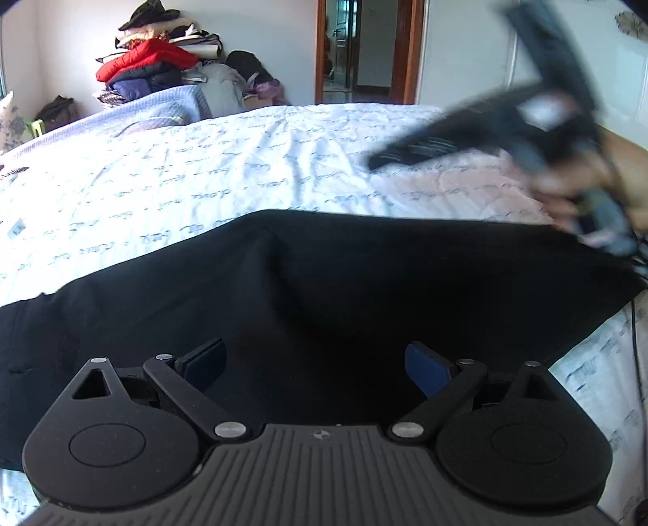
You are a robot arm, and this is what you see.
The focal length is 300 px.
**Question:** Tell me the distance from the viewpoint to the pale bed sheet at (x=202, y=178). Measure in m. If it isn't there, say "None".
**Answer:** About 0.349 m

